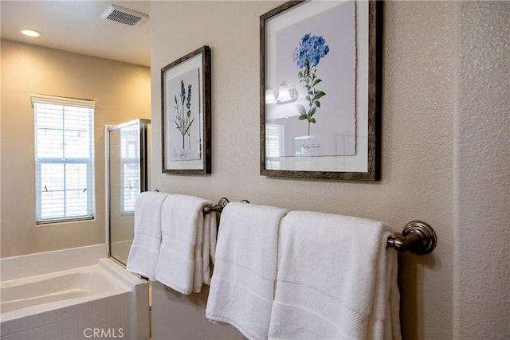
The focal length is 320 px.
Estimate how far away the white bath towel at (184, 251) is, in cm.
117.0
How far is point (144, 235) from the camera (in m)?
1.403
